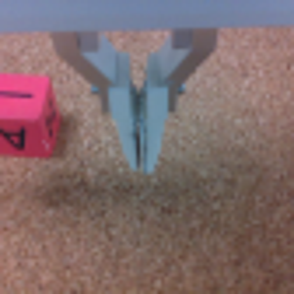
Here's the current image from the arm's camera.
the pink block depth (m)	0.198
